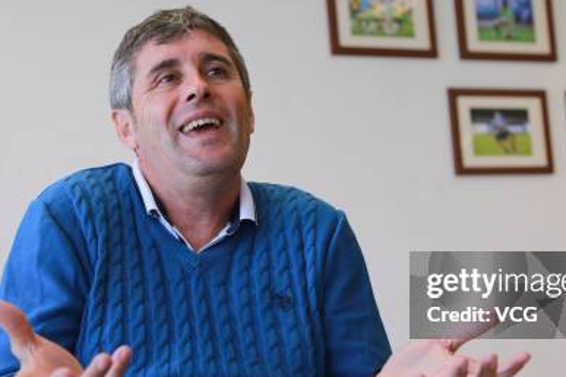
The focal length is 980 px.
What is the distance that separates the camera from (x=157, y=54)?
1.72m

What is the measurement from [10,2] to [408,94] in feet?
4.35

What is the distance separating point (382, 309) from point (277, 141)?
2.13ft

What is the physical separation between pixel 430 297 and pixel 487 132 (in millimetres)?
624

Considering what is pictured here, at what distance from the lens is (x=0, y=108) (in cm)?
302

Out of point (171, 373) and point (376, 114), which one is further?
point (376, 114)

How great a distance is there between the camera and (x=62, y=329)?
152 centimetres

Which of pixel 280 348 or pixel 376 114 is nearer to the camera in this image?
pixel 280 348

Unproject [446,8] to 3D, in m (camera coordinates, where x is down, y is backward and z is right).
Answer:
(-0.64, -3.45, 0.58)

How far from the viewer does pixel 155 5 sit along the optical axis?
318 centimetres

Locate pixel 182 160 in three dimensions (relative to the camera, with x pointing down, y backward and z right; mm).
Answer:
(-48, -1665, -170)

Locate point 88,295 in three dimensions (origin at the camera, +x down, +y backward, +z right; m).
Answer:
(0.17, -1.54, -0.30)

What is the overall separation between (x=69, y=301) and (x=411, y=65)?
2102 mm

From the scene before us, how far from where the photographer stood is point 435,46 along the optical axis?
134 inches

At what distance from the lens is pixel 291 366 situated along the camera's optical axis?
1.58 m

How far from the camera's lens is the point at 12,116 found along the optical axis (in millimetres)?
3028

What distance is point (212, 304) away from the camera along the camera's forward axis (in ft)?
5.21

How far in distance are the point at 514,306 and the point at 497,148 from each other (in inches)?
21.7

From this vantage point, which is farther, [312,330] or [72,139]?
[72,139]

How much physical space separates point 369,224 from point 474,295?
1.44 ft

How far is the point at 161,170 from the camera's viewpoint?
5.58ft
